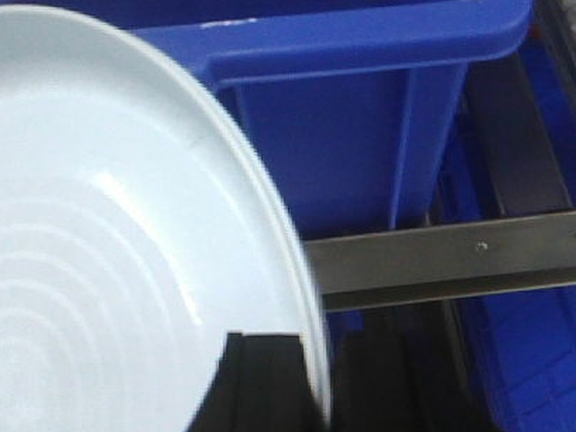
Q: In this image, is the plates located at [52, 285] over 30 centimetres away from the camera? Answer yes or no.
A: No
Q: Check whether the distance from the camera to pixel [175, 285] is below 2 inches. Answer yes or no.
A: No
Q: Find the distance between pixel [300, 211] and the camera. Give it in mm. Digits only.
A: 366
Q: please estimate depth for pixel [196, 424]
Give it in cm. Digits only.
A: 9.2
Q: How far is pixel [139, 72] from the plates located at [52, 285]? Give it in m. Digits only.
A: 0.053
